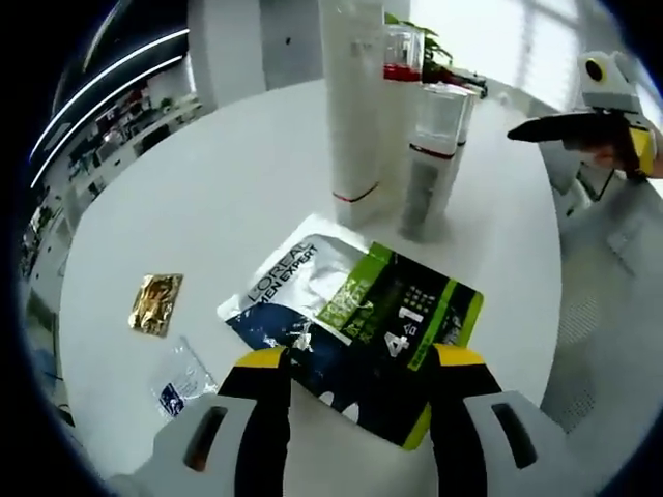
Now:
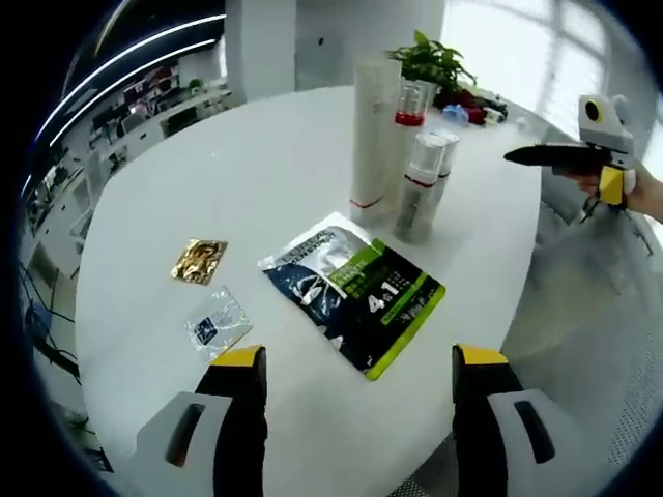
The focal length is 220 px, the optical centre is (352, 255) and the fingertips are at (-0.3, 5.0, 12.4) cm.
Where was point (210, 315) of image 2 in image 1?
[172, 380]
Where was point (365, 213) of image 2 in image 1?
[355, 209]
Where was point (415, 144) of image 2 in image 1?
[422, 98]
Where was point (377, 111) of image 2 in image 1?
[357, 55]
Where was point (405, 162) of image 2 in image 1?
[406, 130]
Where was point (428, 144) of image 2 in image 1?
[443, 94]
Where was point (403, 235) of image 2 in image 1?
[413, 233]
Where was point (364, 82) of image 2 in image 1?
[334, 19]
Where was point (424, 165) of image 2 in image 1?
[438, 127]
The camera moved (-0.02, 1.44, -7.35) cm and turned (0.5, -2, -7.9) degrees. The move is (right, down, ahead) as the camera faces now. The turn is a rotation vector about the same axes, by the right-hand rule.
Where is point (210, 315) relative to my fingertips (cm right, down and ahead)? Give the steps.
Same point in image 1: (172, 380)
Lens distortion: too large to triangulate
Depth by eye ~ 17.8 cm
Right of the camera ~ -14.2 cm
Down from the camera ~ 6.0 cm
From the fingertips = (right, down, depth) - fingertips = (-14.2, 6.0, 17.8) - (-0.3, 5.0, 12.4) = (-13.9, 1.0, 5.4) cm
If I closed now, would that point be between the fingertips? no
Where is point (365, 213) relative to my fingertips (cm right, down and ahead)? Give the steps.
Same point in image 1: (355, 209)
Lens distortion: small
Corrected for the turn = (355, 209) rotated by (-0.5, 2, 7.9) degrees = (369, 212)
Disparity in x = 369 - 365 = 4 px, too small to triangulate
Depth by eye ~ 24.5 cm
Right of the camera = (x - centre x) * depth / focal length = (365 - 352) * 24.5 / 220 = 1.4 cm
Down from the camera = (y - centre y) * depth / focal length = (213 - 255) * 24.5 / 220 = -4.7 cm
From the fingertips = (right, down, depth) - fingertips = (1.4, -4.7, 24.5) - (-0.3, 5.0, 12.4) = (1.7, -9.7, 12.1) cm
If I closed now, would that point be between the fingertips? no
